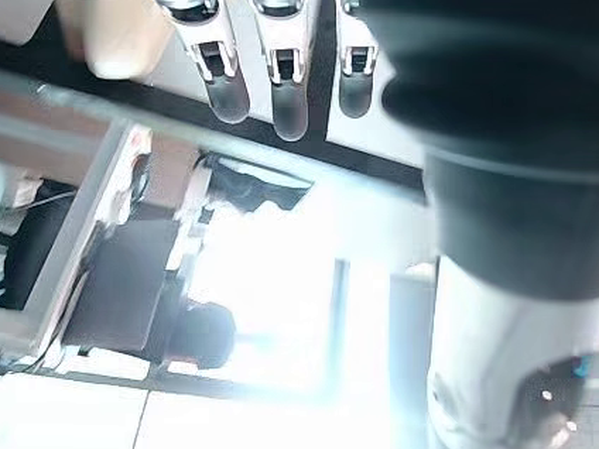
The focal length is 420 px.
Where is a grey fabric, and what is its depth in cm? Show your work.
Pixel: (112, 315)
Edge pixels: (102, 348), (138, 220)
Span in the image = sqrt((138 - 102)**2 + (348 - 220)**2) = 133 px
Actual span ~ 30.4 cm
Depth = focal length * actual span / span in the image = 420 * 30.4 / 133 = 96.0 cm
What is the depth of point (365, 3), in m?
0.06
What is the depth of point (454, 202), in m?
0.07
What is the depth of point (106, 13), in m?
0.20
